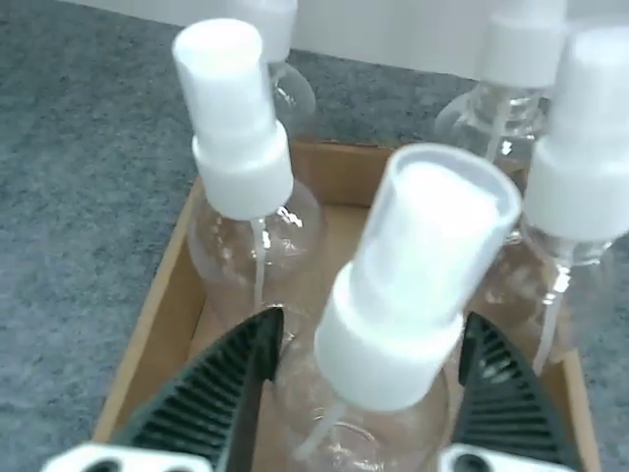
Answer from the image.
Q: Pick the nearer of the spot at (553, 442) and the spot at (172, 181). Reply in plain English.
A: Going with the spot at (553, 442).
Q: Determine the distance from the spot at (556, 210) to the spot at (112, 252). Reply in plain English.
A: ~20.6 centimetres
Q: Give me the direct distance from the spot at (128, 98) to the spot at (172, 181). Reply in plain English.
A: Best guess: 8.8 centimetres.
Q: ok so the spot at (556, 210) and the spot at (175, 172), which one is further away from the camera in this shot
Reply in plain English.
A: The farther one is the spot at (175, 172).
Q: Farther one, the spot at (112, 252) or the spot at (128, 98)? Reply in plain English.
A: My answer is the spot at (128, 98).
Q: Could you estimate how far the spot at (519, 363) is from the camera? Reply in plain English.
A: Looks like 10.1 centimetres.
